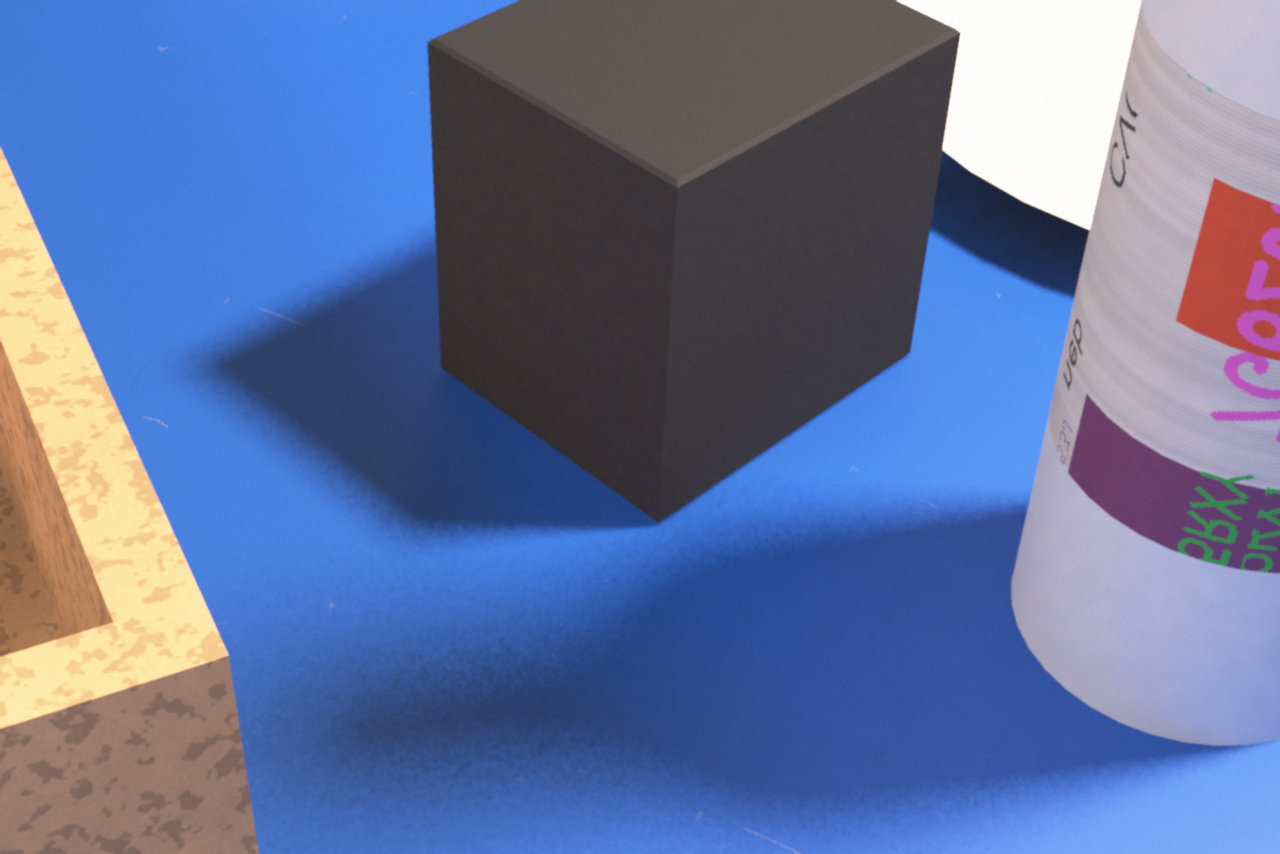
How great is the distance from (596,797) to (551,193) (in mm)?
101

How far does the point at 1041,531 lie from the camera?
325mm

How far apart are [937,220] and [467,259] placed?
0.396ft

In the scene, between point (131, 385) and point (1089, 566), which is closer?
point (1089, 566)

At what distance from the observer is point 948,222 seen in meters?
0.432

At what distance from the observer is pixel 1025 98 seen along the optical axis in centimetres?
46.4

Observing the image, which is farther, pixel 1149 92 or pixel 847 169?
pixel 847 169

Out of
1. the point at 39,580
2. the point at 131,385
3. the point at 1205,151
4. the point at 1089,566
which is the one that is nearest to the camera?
the point at 1205,151

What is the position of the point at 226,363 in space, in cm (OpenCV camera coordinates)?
(-8.1, -1.2, 38.7)

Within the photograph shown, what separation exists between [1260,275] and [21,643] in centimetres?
20.3

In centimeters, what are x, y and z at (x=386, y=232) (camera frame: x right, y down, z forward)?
(-5.4, -4.2, 42.2)

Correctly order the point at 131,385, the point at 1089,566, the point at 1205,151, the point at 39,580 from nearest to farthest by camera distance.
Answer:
the point at 1205,151 < the point at 1089,566 < the point at 39,580 < the point at 131,385

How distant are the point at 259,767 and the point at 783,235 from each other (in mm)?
124

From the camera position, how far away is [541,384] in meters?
0.363

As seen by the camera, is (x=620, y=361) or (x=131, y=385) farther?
(x=131, y=385)

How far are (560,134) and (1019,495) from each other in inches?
4.39

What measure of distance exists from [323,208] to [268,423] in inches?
2.81

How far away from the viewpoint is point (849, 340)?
37.4 centimetres

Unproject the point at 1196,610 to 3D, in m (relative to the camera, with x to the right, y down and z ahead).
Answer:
(0.086, 0.028, 0.304)

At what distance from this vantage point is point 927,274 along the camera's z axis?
41.7cm

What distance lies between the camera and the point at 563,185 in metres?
0.330

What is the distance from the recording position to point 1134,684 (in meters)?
0.318

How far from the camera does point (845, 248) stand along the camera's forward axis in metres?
0.356
